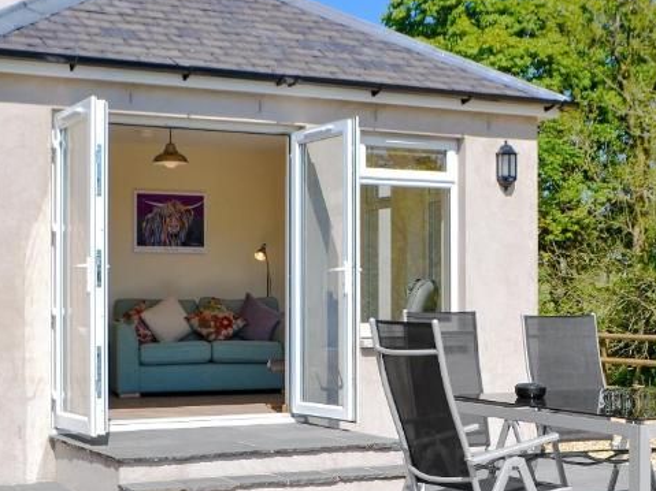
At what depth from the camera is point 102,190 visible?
770 cm

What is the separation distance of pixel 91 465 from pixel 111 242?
5882 mm

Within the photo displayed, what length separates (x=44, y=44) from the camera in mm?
8303

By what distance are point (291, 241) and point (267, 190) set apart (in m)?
5.18

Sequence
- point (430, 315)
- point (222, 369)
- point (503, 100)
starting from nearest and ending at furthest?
point (430, 315) → point (503, 100) → point (222, 369)

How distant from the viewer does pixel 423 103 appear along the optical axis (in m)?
9.38

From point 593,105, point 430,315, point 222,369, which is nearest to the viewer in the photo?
point 430,315

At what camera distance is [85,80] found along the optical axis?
8452 millimetres

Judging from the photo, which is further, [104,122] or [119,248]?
[119,248]

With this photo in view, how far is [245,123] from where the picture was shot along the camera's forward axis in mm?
8971

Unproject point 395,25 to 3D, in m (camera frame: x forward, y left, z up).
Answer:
(25.53, -1.42, 4.63)

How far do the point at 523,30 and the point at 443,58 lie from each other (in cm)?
1334

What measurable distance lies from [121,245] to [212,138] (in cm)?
161

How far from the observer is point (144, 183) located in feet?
44.6

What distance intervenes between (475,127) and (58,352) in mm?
3697

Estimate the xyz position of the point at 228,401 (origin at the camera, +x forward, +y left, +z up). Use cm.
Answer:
(1185, 96, -151)

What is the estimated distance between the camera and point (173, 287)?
45.0 feet

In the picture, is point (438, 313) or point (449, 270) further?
point (449, 270)

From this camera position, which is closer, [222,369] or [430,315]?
[430,315]

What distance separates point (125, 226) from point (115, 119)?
16.2 ft

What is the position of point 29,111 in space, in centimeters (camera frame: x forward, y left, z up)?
(837, 200, 90)

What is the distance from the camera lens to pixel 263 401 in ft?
38.0

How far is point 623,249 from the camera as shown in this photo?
1865 centimetres
